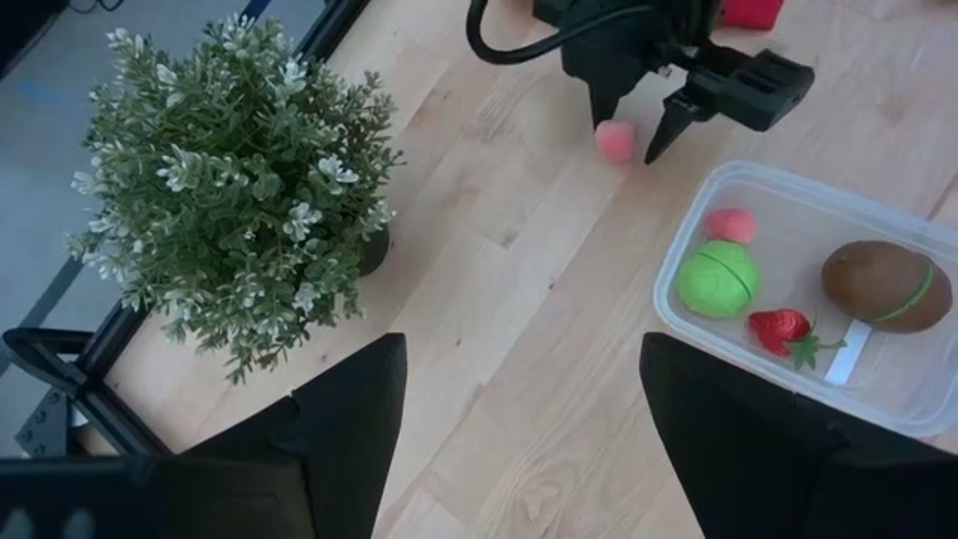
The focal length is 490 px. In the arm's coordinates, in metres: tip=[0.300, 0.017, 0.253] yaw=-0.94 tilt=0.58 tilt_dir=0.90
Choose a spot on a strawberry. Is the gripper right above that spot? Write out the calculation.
Strawberry: at (779, 330)
Where the gripper would land: (560, 371)
Gap right in the image ≈ 0.142 m
Gap up in the image ≈ 0.025 m
Image right, in the arm's axes = (cos(yaw), sin(yaw)) = (cos(-0.94), sin(-0.94)) = (0.590, -0.808)
Image up, in the arm's axes = (-sin(yaw), cos(yaw)) = (0.808, 0.590)
Move = gap right × image right + gap up × image up = 0.142 × (0.590, -0.808) + 0.025 × (0.808, 0.590) = (0.104, -0.100) m
Goal = tip + move = (0.300, 0.017) + (0.104, -0.100) = (0.404, -0.083) m
Length of the move = √(0.104² + (-0.100)²) = 0.144 m
Lined up (within 0.02 m)? 0.144 ≥ 0.02, so no
